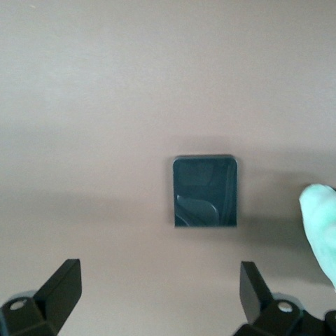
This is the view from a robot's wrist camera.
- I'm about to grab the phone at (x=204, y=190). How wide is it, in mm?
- Somewhere near 75 mm.
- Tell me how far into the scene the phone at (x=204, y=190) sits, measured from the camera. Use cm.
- About 31.7 cm from the camera.
